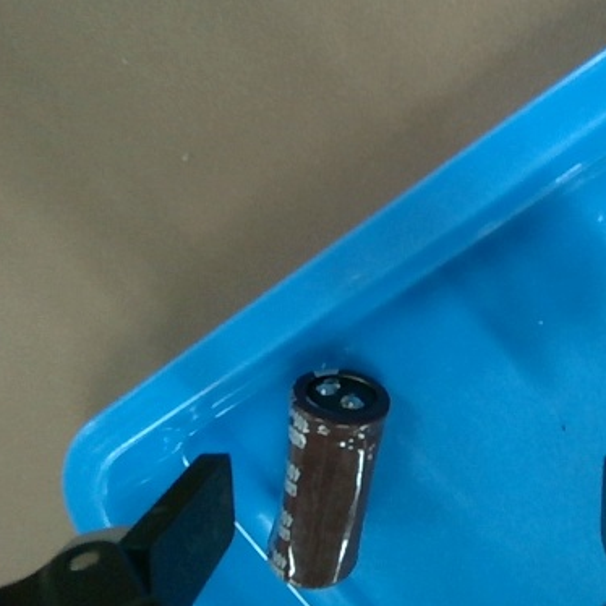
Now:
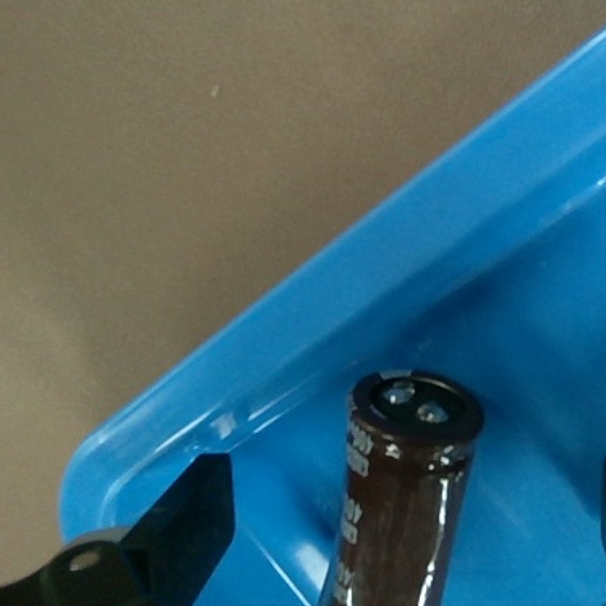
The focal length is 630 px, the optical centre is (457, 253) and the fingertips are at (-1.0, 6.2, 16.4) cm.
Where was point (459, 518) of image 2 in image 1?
[373, 475]
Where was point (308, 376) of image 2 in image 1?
[262, 372]
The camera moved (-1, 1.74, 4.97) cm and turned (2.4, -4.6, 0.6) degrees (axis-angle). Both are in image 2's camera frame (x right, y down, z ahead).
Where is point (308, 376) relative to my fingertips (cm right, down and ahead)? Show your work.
In image 1: (262, 372)
Lens distortion: small, but the shift is too small to rely on once the turn is undone
Depth by eye ≈ 15.0 cm
Right of the camera = (x - centre x) * depth / focal length = (308 - 457) * 15.0 / 630 = -3.5 cm
Down from the camera = (y - centre y) * depth / focal length = (376 - 253) * 15.0 / 630 = 2.9 cm
From the fingertips = (right, down, depth) - fingertips = (-3.5, 2.9, 15.0) - (-1.0, 6.2, 16.4) = (-2.5, -3.3, -1.4) cm
If I closed now, would that point be between the fingertips? no
